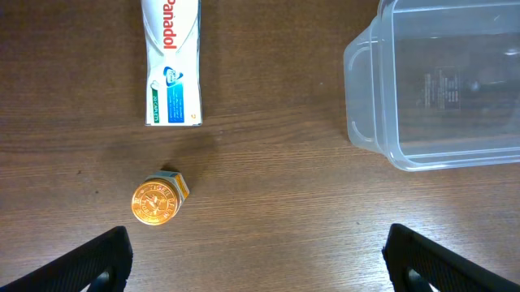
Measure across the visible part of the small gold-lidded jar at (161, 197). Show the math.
True size: about 3.7 cm
Edges: (144, 182), (176, 212)
Size in the image = sqrt((176 - 144)^2 + (212 - 182)^2) = 44 px
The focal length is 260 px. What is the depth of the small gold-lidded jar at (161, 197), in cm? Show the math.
Distance = focal length * true size / size in the image = 260 * 3.7 / 44 = 21.9 cm
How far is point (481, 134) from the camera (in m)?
0.30
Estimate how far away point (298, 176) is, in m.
0.28
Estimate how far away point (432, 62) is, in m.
0.29
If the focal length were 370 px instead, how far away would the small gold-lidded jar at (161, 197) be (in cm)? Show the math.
Distance = focal length * true size / size in the image = 370 * 3.7 / 44 = 31.1 cm
